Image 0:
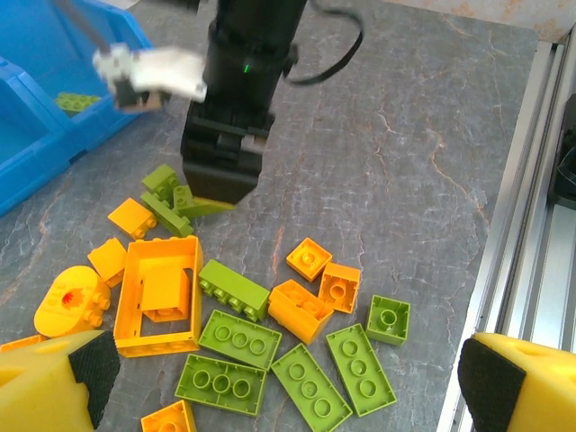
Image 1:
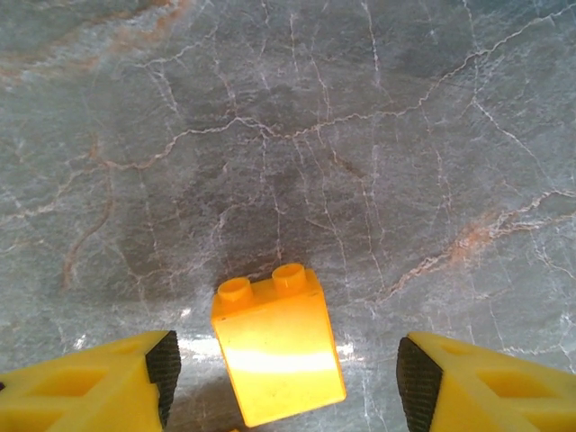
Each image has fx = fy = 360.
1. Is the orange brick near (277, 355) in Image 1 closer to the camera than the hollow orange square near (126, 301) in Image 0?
Yes.
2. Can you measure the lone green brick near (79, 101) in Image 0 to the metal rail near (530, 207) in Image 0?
Approximately 0.567 m.
